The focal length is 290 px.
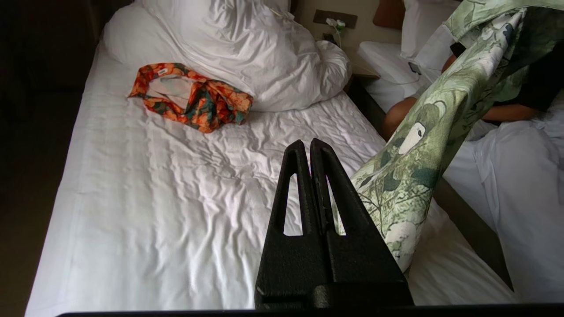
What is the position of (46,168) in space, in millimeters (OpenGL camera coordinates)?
(-1191, -35, -1417)

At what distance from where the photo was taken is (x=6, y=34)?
148.0 cm

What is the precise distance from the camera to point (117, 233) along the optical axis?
68.0 centimetres

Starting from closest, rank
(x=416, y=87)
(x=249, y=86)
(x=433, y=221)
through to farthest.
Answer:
(x=433, y=221)
(x=249, y=86)
(x=416, y=87)

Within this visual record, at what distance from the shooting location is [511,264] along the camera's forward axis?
122.2 centimetres

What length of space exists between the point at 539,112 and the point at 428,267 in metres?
1.21

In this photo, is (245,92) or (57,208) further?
(245,92)

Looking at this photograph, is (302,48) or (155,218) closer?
(155,218)

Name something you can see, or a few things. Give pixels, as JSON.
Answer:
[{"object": "shirt", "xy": [441, 132]}]

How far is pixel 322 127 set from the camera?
1.20 metres

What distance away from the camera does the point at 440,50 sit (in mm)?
1717

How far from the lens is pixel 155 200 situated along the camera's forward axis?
2.533ft

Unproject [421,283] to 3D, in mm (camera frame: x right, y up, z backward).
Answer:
(372, -325, -747)

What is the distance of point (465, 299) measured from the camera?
2.420 ft

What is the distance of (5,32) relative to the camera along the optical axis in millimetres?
1472

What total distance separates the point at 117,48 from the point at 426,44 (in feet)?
5.82

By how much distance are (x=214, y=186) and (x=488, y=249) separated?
1301 millimetres

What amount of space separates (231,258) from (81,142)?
0.60 metres
